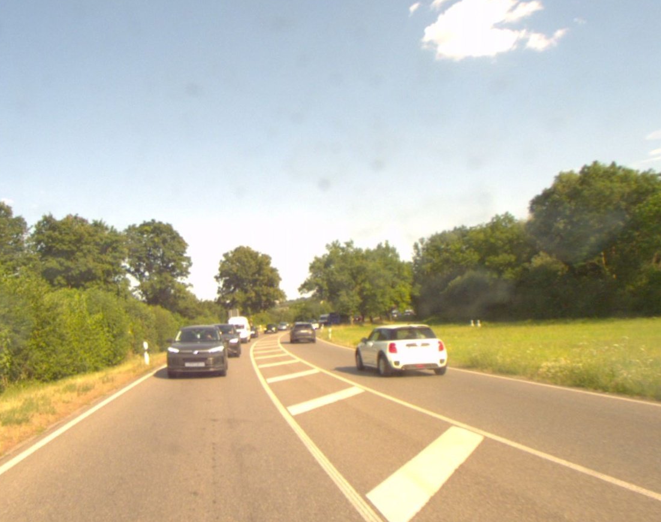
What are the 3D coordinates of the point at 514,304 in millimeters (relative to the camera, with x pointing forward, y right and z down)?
(84293, 24143, 6630)

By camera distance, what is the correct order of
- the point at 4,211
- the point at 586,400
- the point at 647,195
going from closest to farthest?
the point at 586,400
the point at 4,211
the point at 647,195

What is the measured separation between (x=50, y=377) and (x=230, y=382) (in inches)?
209

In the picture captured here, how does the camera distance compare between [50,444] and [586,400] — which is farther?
[586,400]

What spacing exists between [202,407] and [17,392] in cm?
599

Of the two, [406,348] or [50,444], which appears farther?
[406,348]

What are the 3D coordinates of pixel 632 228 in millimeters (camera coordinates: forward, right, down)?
(64847, 28955, -2697)

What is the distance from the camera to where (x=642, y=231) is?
64.9 m

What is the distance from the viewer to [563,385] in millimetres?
13821

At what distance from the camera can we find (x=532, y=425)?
8.90 metres

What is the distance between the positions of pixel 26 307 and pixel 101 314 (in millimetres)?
5508

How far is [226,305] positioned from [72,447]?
71.4 metres

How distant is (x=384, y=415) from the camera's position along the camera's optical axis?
9.89 m

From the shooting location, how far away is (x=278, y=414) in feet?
32.5

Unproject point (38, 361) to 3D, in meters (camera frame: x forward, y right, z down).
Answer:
(14.01, -8.40, 2.79)

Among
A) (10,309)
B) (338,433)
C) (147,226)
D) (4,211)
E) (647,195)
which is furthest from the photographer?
(147,226)

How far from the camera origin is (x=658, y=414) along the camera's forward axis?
33.3 feet

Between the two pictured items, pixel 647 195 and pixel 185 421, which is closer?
pixel 185 421

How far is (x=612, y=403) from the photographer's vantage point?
1128 cm

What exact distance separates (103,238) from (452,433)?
67.9 meters

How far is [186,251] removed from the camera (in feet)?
238

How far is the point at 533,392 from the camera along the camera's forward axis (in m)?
13.0

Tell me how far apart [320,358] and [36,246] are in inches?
1904
